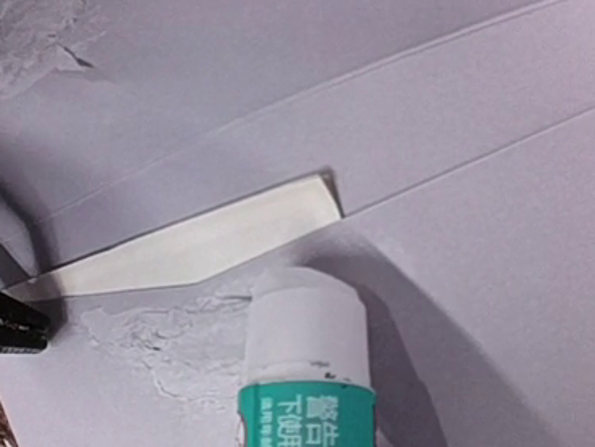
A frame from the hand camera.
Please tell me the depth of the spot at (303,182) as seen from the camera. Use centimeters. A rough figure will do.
10 centimeters
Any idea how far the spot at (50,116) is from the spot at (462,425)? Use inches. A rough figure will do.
5 inches
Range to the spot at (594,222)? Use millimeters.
81 millimeters
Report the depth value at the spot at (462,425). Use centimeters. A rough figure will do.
10 centimeters
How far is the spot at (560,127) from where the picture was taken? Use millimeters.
81 millimeters
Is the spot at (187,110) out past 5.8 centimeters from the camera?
Yes
